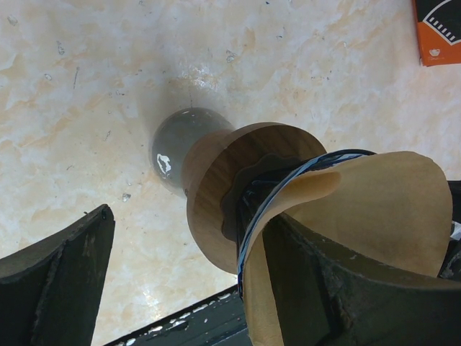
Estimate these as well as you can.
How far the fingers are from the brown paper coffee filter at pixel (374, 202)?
8.3cm
